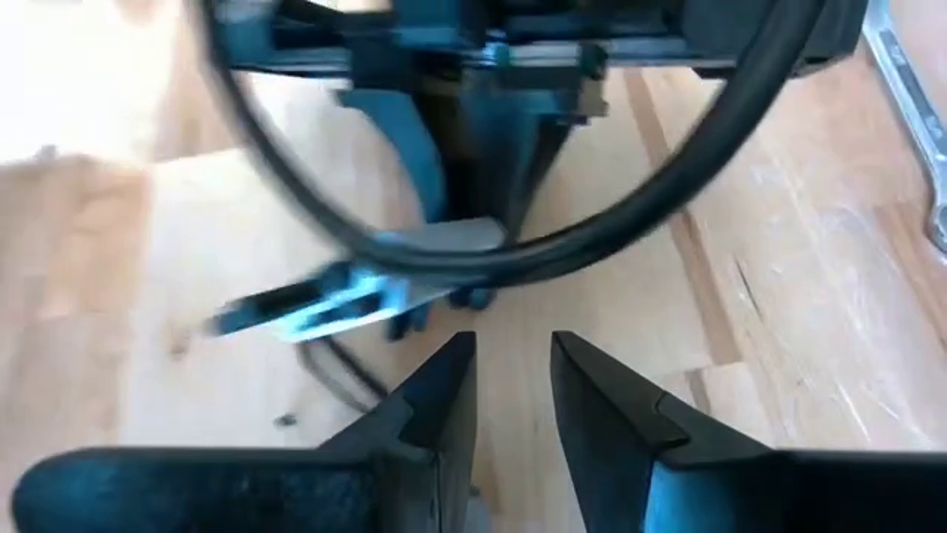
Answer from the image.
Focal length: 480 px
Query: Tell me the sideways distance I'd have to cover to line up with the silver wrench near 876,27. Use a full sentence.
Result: The left/right displacement of the silver wrench near 876,27 relative to the tool tip is 15.7 cm right.
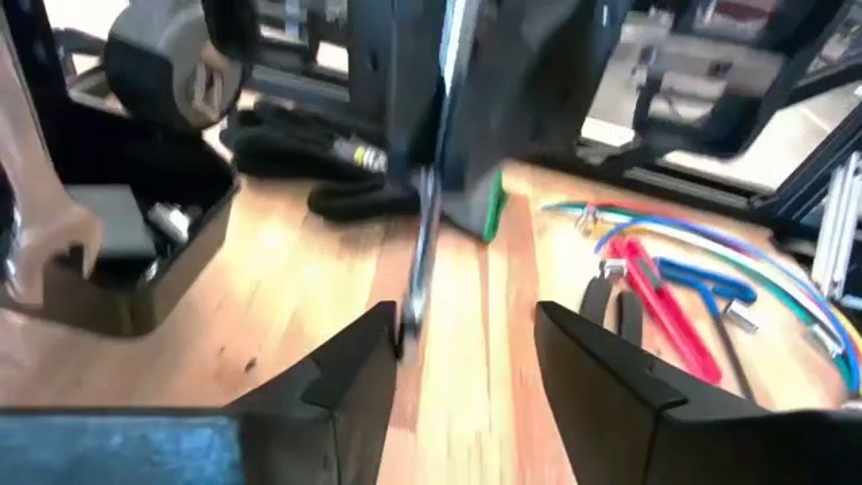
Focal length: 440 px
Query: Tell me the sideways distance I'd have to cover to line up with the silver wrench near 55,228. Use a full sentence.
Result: The left/right displacement of the silver wrench near 55,228 relative to the tool tip is 11.5 cm left.
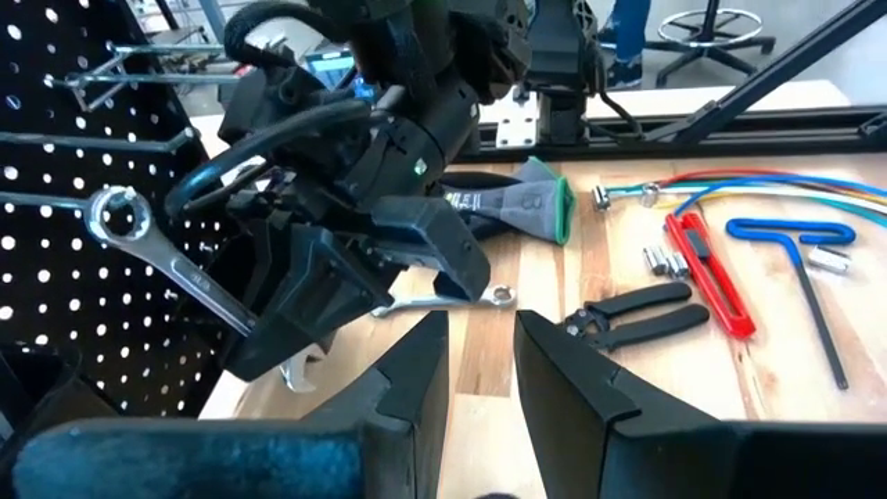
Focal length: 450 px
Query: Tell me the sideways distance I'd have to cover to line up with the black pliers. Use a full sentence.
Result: The left/right displacement of the black pliers relative to the tool tip is 17.0 cm right.
